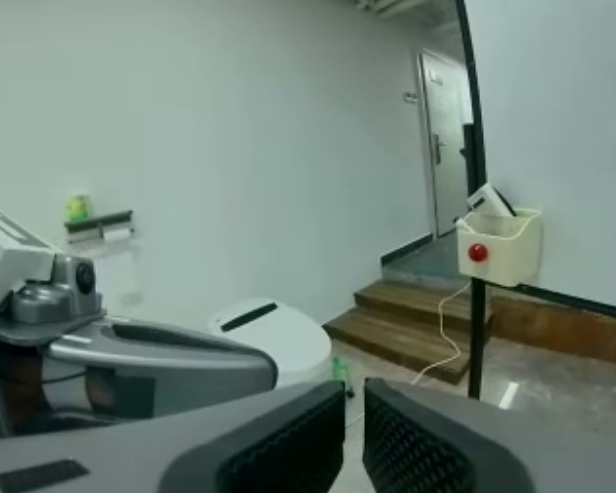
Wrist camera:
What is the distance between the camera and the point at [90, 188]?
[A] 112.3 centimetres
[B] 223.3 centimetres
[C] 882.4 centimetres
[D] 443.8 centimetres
[A]
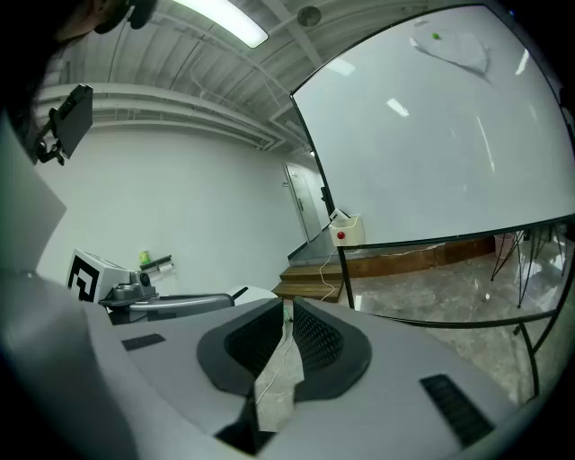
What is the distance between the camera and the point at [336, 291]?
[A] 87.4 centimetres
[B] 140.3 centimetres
[B]
